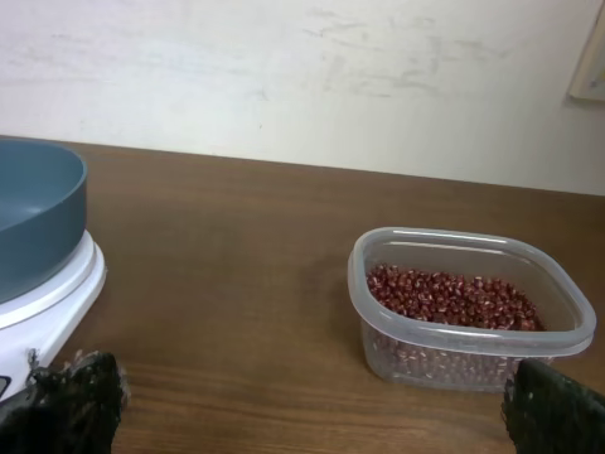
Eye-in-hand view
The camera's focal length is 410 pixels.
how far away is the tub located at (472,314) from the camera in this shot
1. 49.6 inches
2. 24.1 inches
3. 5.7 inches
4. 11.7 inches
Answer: 4
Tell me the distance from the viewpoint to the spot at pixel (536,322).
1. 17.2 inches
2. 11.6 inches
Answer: 2
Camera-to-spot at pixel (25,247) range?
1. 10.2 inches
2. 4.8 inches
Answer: 1
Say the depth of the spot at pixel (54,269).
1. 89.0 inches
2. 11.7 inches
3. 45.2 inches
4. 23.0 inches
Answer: 2
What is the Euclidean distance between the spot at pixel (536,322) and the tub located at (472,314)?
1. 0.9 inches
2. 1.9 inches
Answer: 2
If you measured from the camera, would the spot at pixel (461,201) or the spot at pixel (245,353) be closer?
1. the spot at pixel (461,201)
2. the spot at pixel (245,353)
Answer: 2
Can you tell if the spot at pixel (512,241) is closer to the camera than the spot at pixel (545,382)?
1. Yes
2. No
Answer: 2
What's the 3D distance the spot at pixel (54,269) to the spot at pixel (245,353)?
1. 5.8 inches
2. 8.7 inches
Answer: 1
